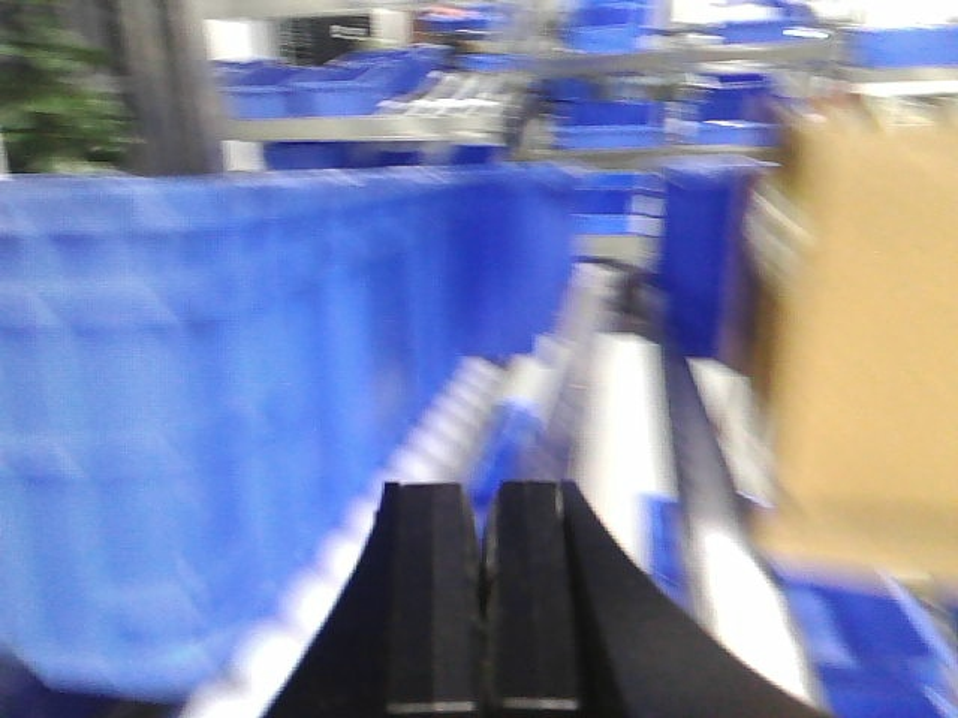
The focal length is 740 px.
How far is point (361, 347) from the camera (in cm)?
36.5
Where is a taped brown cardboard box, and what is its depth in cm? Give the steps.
Location: (856, 344)
Opposite edges: (855, 111), (855, 564)
Size in pixels = 564 - 111 = 453 px
Real size: about 17.1 cm
Distance = focal length * real size / size in pixels = 740 * 17.1 / 453 = 27.9 cm
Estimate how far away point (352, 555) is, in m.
0.368
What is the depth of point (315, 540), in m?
0.320
